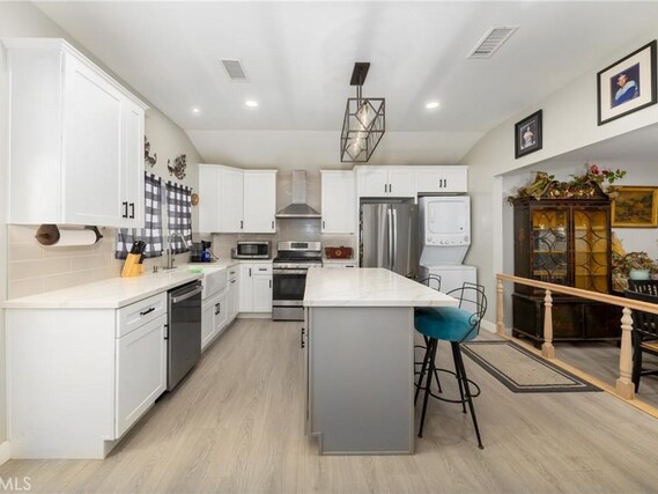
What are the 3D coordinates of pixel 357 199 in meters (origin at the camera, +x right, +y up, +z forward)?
(0.44, 0.74, 4.79)

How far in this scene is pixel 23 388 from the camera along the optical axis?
166cm

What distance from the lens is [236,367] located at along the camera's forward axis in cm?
300

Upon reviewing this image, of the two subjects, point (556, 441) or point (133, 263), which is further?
point (133, 263)

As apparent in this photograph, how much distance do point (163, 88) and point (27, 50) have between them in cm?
145

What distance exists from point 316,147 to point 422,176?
5.63 feet

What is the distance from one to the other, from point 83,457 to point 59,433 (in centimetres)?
20

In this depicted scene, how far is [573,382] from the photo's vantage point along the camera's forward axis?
9.32 ft

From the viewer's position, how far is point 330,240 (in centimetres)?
536

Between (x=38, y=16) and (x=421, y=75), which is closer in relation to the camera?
(x=38, y=16)

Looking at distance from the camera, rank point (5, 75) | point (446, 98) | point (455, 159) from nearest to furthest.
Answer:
point (5, 75)
point (446, 98)
point (455, 159)

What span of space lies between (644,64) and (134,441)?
4.29m

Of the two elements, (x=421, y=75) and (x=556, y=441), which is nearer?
(x=556, y=441)

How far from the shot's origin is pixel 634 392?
2609 mm

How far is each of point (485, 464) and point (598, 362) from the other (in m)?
2.47

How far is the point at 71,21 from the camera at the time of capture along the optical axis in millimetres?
2011

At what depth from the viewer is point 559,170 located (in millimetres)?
4227

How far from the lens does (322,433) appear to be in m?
1.81

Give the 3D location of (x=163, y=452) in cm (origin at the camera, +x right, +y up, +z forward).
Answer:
(-100, -124, 179)

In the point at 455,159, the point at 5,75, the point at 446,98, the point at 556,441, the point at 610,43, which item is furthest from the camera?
the point at 455,159

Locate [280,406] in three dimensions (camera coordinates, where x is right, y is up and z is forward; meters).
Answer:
(-0.38, -1.23, 2.33)

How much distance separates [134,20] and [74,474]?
282 cm

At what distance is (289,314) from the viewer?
15.2ft
